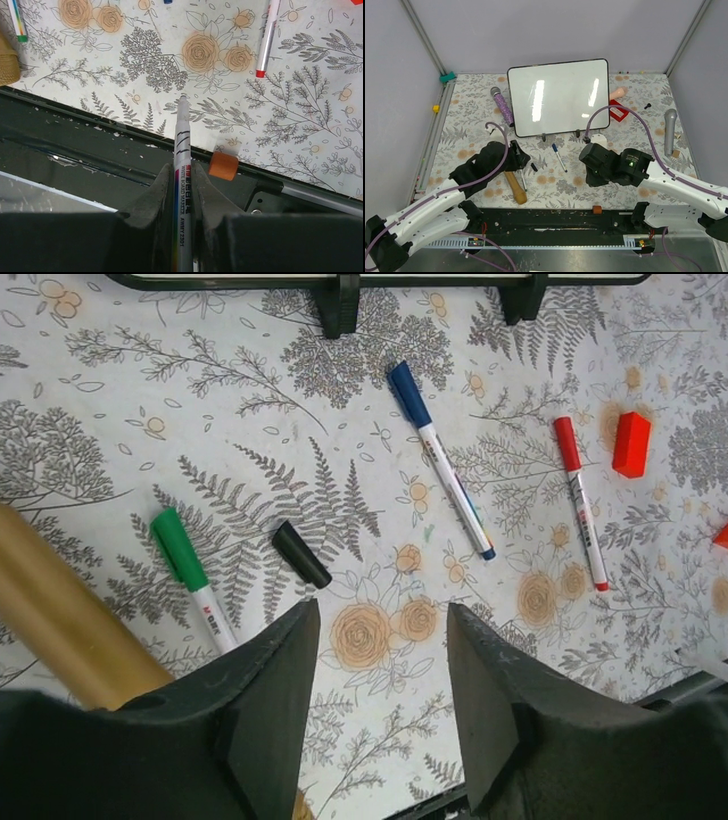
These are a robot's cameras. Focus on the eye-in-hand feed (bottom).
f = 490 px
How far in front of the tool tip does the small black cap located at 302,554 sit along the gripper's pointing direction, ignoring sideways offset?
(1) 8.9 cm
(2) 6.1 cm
(1) 8.9 cm
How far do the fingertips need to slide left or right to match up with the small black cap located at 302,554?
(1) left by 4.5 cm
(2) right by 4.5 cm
(1) left by 4.5 cm
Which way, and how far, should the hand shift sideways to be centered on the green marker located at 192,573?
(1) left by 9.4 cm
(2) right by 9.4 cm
(1) left by 9.4 cm
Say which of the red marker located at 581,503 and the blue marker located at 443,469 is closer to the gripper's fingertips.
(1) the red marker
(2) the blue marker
(2) the blue marker
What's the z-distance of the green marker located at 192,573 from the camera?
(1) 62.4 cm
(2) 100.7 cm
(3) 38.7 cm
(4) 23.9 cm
(4) 23.9 cm
